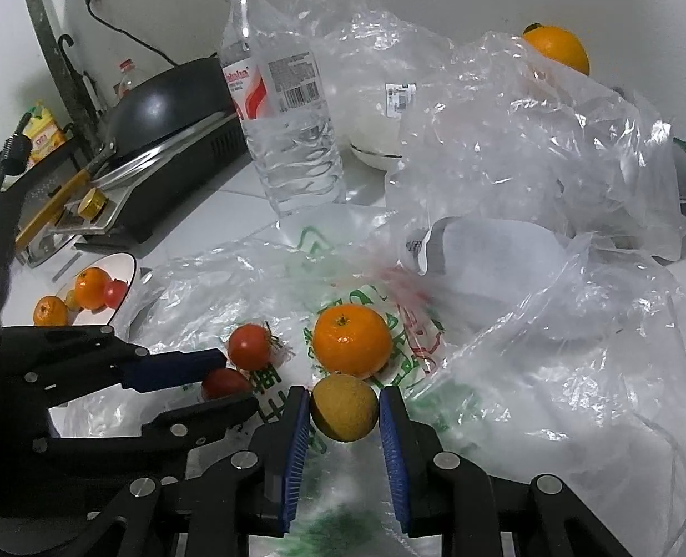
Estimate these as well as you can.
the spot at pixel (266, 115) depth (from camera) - 0.22m
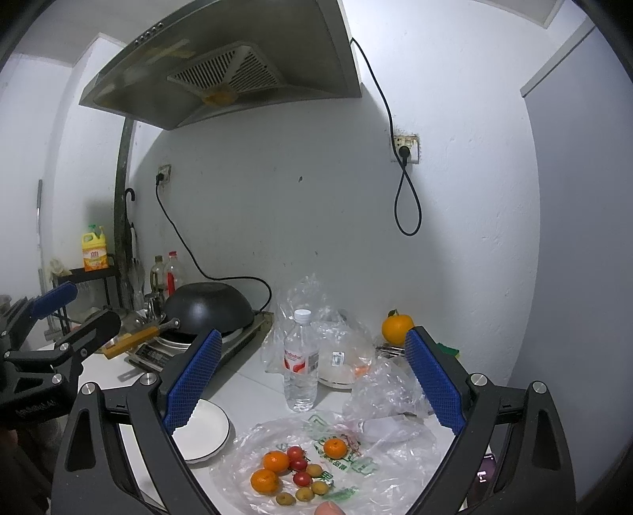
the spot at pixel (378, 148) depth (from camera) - 0.69m
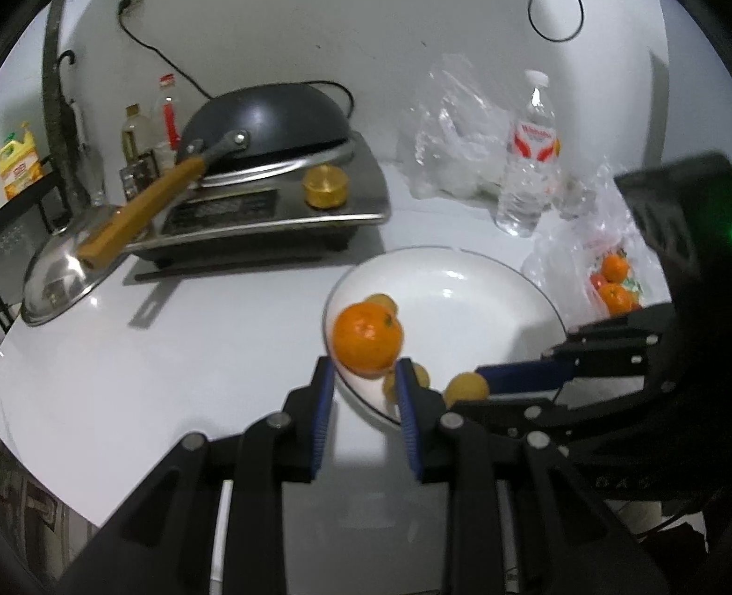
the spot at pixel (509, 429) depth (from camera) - 0.10m
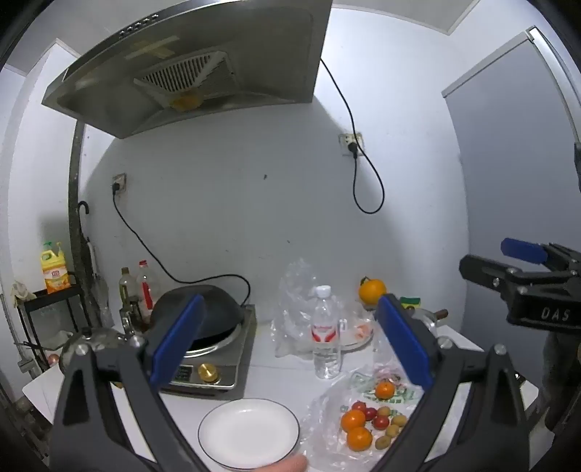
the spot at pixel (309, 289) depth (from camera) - 0.63m
